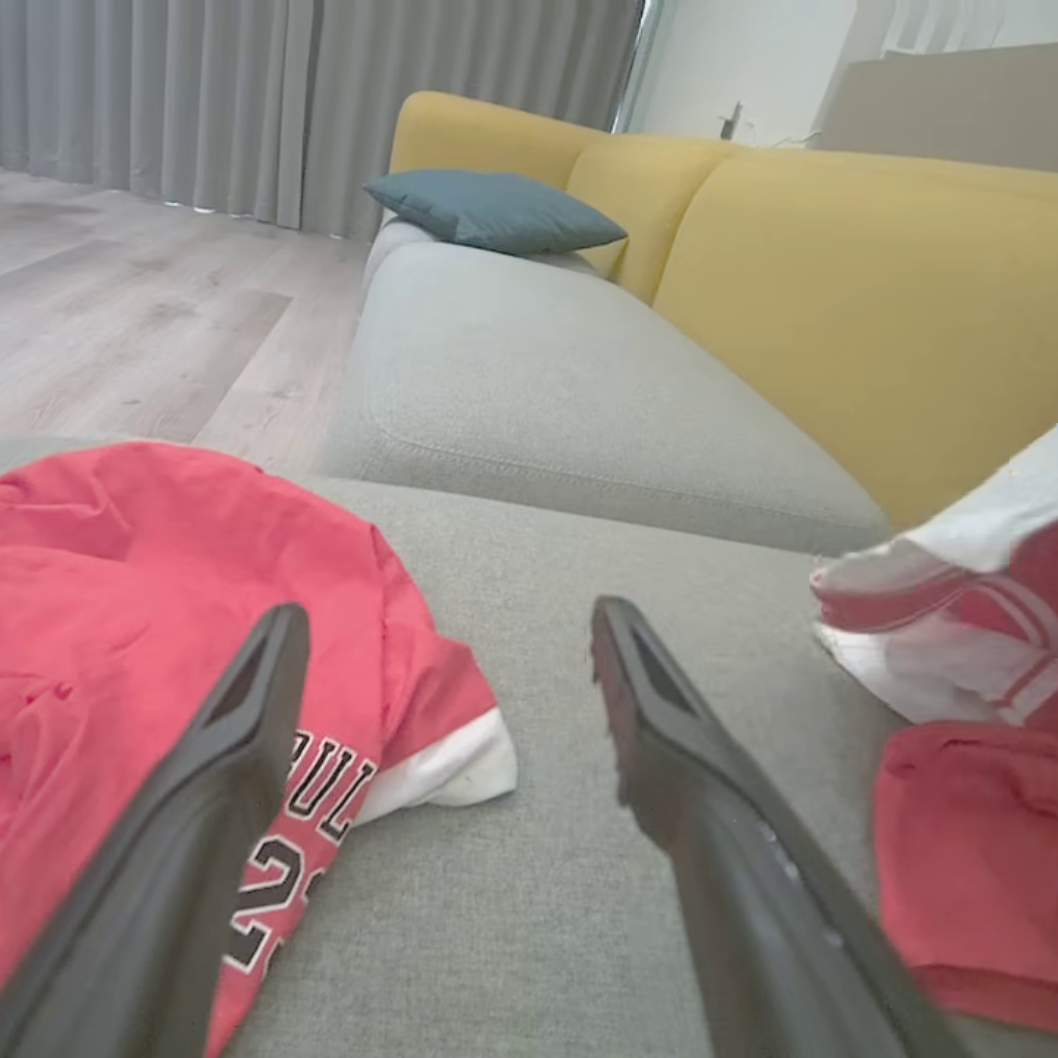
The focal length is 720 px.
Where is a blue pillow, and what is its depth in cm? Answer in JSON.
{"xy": [494, 210], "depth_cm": 157.9}
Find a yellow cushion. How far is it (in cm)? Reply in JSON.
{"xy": [925, 296], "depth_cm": 77.3}
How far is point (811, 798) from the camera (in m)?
0.268
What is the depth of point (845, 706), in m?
0.322
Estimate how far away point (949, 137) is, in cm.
121.1
